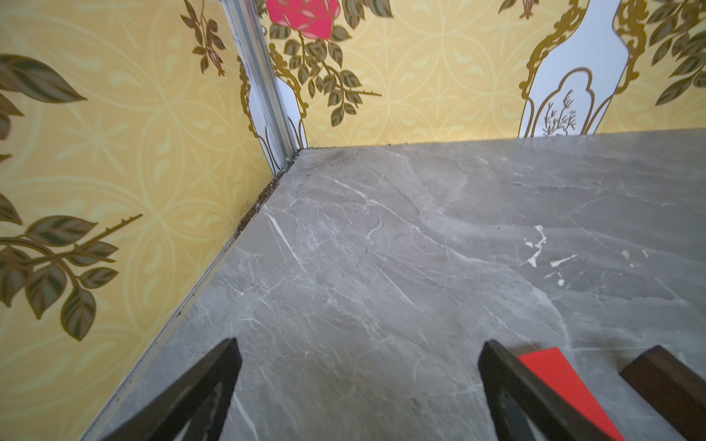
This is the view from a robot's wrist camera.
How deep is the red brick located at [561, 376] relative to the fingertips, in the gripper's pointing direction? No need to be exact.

4 centimeters

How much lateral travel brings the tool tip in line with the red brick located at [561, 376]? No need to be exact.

13 centimeters right

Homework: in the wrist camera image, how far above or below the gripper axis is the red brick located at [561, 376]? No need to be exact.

7 centimeters down

